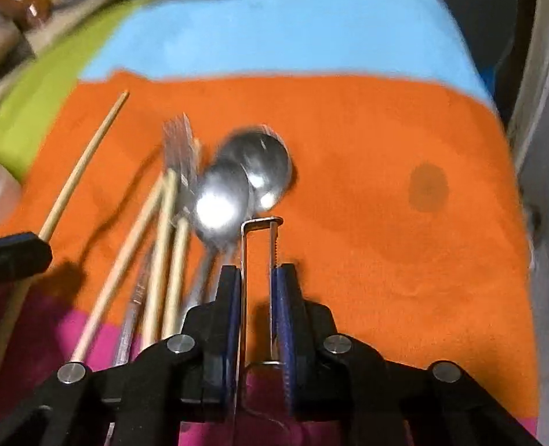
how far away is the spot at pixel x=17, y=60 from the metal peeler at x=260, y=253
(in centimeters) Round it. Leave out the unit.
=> 54
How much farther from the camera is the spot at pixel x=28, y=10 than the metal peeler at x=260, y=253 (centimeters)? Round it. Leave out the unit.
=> 33
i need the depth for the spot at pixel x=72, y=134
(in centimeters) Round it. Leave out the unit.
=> 25
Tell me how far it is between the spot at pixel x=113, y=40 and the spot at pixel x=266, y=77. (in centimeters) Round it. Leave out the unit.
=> 21
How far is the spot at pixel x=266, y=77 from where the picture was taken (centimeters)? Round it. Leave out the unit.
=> 24
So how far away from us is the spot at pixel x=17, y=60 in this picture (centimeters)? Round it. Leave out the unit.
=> 42
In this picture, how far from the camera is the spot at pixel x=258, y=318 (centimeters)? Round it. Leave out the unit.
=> 15
